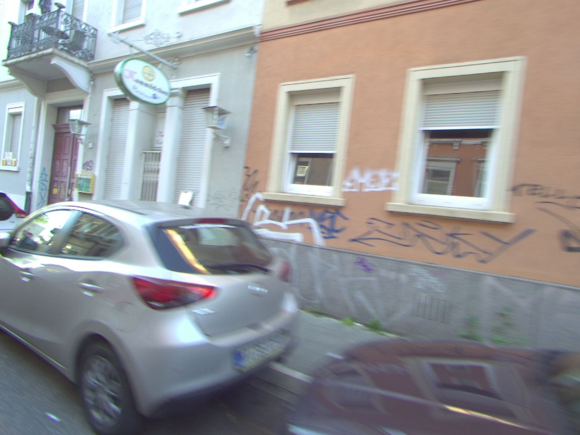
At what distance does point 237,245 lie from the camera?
3.01 metres

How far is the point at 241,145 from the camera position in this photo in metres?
6.69

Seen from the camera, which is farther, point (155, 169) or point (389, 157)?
point (155, 169)

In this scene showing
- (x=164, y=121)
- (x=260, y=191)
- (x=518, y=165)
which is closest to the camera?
(x=518, y=165)

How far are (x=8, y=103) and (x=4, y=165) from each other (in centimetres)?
204

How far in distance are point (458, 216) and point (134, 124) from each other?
7282 mm

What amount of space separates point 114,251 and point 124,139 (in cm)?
668

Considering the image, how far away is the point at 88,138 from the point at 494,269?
9630 millimetres

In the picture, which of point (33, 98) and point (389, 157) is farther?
point (33, 98)

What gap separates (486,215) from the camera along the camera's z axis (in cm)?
438

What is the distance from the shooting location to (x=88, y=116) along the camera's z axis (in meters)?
9.55

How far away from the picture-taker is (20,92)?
11.8 meters

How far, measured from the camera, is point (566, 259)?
157 inches

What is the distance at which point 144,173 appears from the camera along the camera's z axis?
28.6 ft

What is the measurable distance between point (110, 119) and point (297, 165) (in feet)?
17.6

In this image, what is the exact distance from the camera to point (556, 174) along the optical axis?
4.10 metres

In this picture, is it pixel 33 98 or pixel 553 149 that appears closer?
pixel 553 149

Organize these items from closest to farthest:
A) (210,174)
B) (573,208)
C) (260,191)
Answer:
(573,208) < (260,191) < (210,174)

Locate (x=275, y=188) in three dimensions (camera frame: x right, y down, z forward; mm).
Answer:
(-249, -479, 6207)

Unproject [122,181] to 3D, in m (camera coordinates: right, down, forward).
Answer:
(-3.96, -0.82, 8.59)

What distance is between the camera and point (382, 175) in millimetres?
5189

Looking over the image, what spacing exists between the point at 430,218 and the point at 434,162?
3.39 m

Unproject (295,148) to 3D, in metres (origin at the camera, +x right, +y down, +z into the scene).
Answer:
(0.11, -1.17, 6.27)
